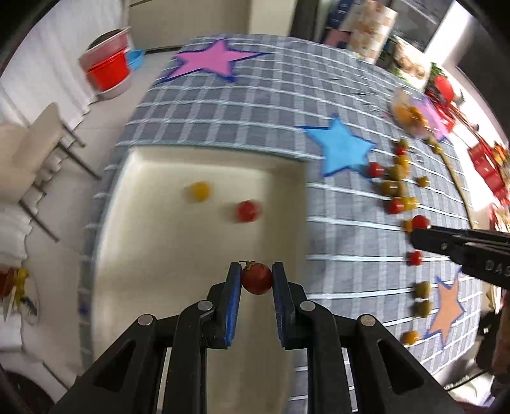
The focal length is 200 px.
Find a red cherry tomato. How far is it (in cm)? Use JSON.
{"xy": [255, 275], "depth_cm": 11.2}
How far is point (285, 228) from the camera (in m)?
0.205
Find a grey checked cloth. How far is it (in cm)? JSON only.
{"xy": [358, 272], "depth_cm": 19.7}
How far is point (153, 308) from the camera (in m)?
0.165
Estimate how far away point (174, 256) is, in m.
0.185
